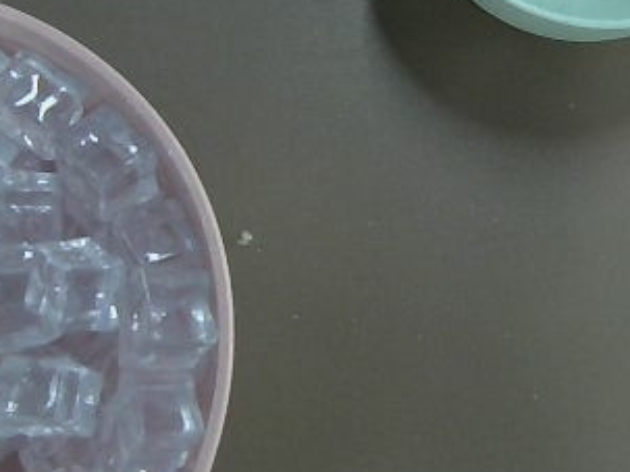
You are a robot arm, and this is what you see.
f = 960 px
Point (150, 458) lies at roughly 0.270m from the camera.
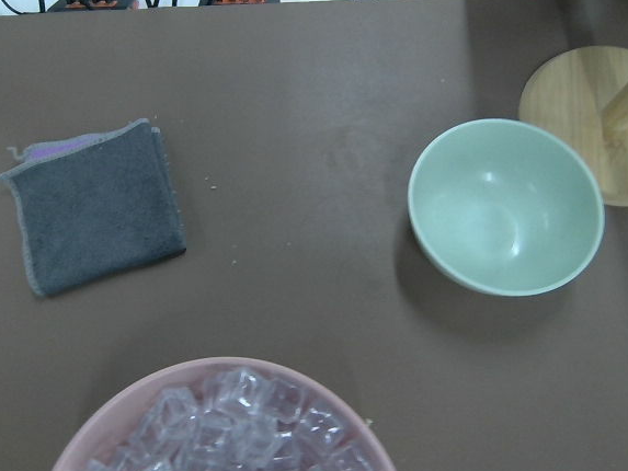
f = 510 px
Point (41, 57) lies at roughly 0.467m from the camera.
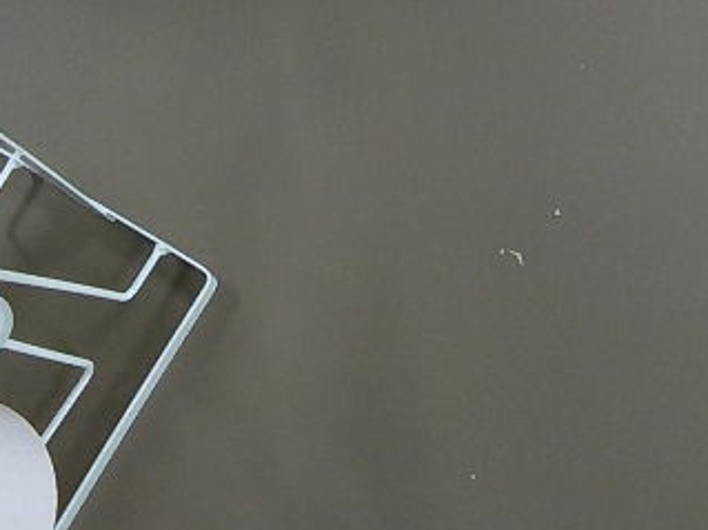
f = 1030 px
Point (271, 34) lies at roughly 0.466m from the camera.
